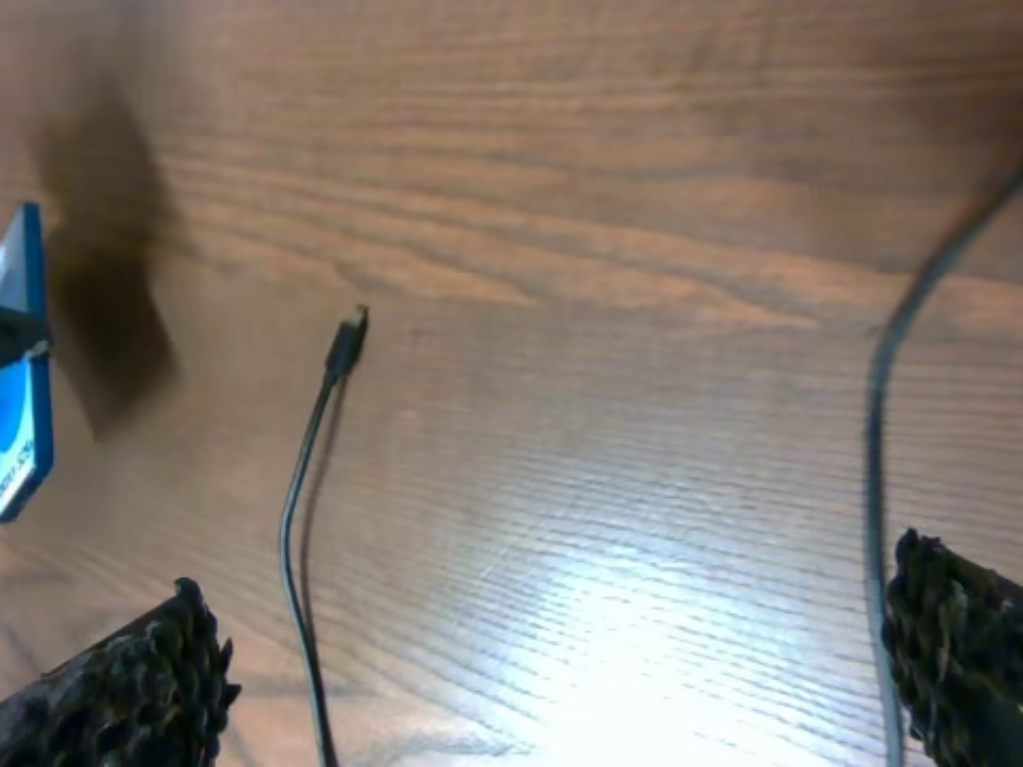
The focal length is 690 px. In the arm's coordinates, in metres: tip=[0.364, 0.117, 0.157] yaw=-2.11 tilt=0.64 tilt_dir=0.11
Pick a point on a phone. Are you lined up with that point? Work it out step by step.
Phone: at (22, 414)
Spot straight below the gripper: (723, 508)
Error right in the image ≈ -0.301 m
Error up in the image ≈ 0.032 m
Image right, in the arm's axes = (cos(yaw), sin(yaw)) = (cos(-2.11), sin(-2.11)) = (-0.513, -0.858)
Image up, in the arm's axes = (-sin(yaw), cos(yaw)) = (0.858, -0.513)
Move = error right × image right + error up × image up = -0.301 × (-0.513, -0.858) + 0.032 × (0.858, -0.513) = (0.182, 0.242) m
New position = tip + move = (0.364, 0.117) + (0.182, 0.242) = (0.546, 0.359) m
Length of the move = √(0.182² + 0.242²) = 0.303 m
Lined up (within 0.02 m)? 0.303 ≥ 0.02, so no
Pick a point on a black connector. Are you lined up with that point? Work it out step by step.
Black connector: at (346, 350)
Spot straight below the gripper: (723, 508)
Error right in the image ≈ -0.163 m
Error up in the image ≈ 0.061 m
Image right, in the arm's axes = (cos(yaw), sin(yaw)) = (cos(-2.11), sin(-2.11)) = (-0.513, -0.858)
Image up, in the arm's axes = (-sin(yaw), cos(yaw)) = (0.858, -0.513)
Move = error right × image right + error up × image up = -0.163 × (-0.513, -0.858) + 0.061 × (0.858, -0.513) = (0.136, 0.109) m
New position = tip + move = (0.364, 0.117) + (0.136, 0.109) = (0.500, 0.226) m
Length of the move = √(0.136² + 0.109²) = 0.174 m
Lined up (within 0.02 m)? 0.174 ≥ 0.02, so no
